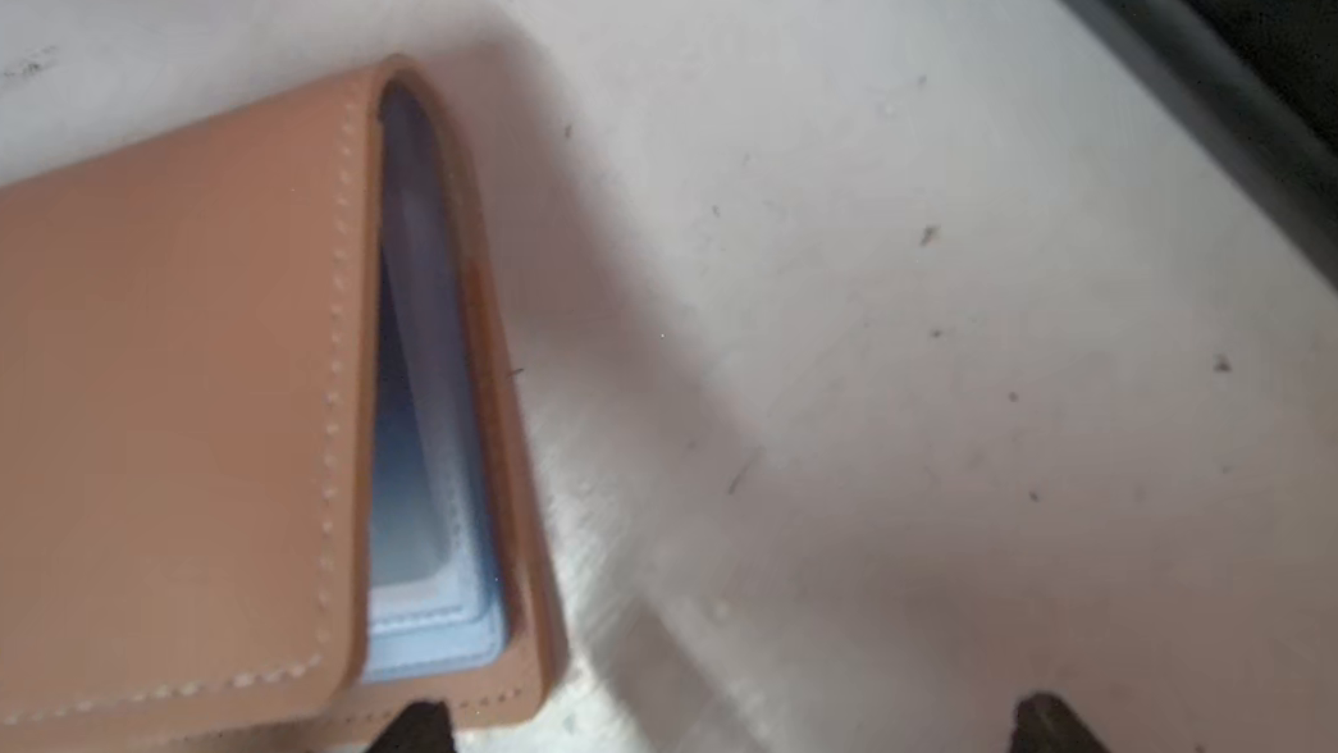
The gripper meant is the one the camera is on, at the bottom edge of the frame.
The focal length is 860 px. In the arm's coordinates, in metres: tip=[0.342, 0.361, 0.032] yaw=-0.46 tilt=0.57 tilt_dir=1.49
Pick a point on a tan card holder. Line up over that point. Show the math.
Tan card holder: at (104, 331)
Going straight down, the gripper lands at: (756, 681)
Error right in the image ≈ -0.071 m
Error up in the image ≈ 0.043 m
Image right, in the arm's axes = (cos(yaw), sin(yaw)) = (cos(-0.46), sin(-0.46)) = (0.896, -0.444)
Image up, in the arm's axes = (-sin(yaw), cos(yaw)) = (0.444, 0.896)
Move = error right × image right + error up × image up = -0.071 × (0.896, -0.444) + 0.043 × (0.444, 0.896) = (-0.045, 0.070) m
Goal = tip + move = (0.342, 0.361) + (-0.045, 0.070) = (0.297, 0.431) m
Length of the move = √((-0.045)² + 0.070²) = 0.083 m
Lined up before moving (within 0.02 m)? 0.083 ≥ 0.02, so no
